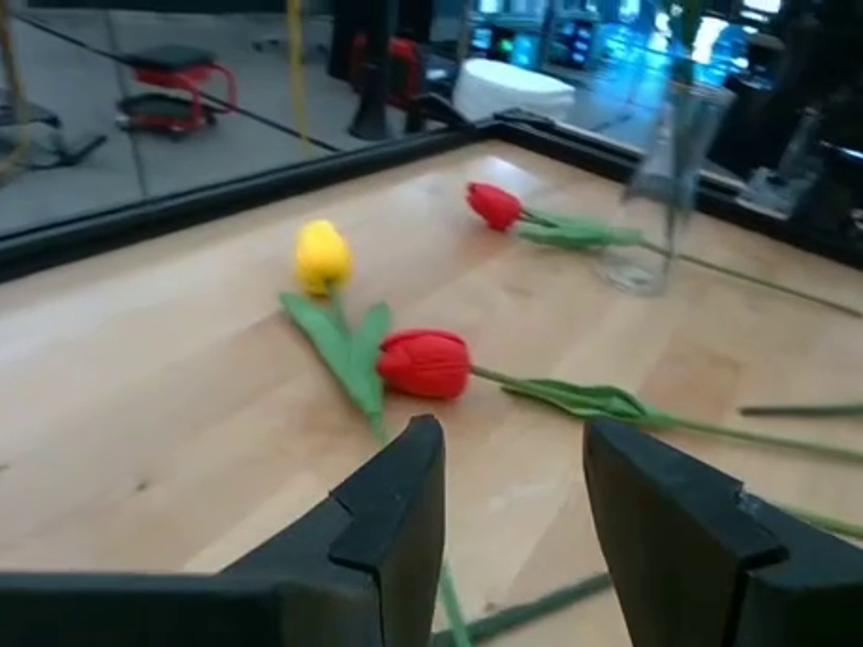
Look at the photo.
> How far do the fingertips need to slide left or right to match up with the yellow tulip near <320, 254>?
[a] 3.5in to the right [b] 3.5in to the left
[b]
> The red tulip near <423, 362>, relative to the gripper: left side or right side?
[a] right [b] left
[b]
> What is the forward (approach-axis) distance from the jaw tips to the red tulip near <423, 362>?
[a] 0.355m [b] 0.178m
[b]
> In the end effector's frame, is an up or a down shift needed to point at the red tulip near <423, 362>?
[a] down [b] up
[a]
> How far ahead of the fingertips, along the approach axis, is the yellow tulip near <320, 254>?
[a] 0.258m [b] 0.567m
[a]
